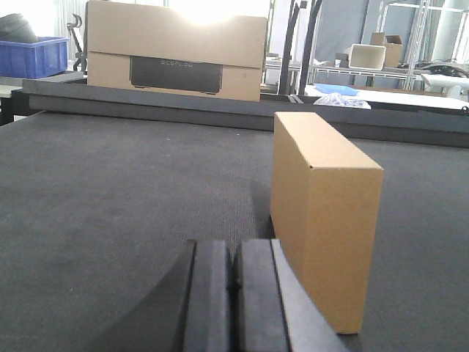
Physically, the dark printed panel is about 25 centimetres in length.
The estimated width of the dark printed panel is 7 centimetres.
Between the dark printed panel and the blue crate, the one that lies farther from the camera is the blue crate.
